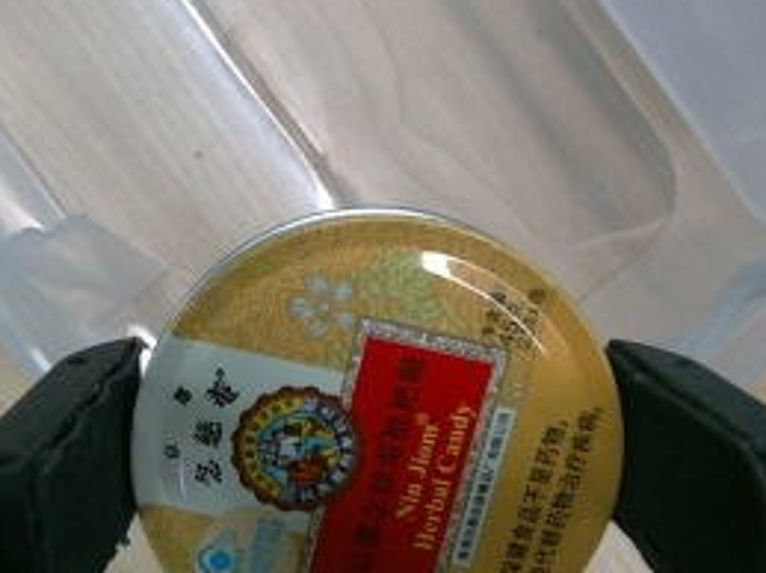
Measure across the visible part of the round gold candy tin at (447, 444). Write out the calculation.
Physical size: about 6.5 cm
Edge pixels: (134, 444), (619, 444)
Apparent size = 619 - 134 = 485 px
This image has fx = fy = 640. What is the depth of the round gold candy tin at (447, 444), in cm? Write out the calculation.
Depth = focal length * physical size / apparent size = 640 * 6.5 / 485 = 8.6 cm
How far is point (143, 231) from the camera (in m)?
0.211
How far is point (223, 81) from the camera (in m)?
0.212
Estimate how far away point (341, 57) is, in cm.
21.3
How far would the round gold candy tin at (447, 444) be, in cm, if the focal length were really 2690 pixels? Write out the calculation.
Depth = focal length * physical size / apparent size = 2690 * 6.5 / 485 = 36.1 cm
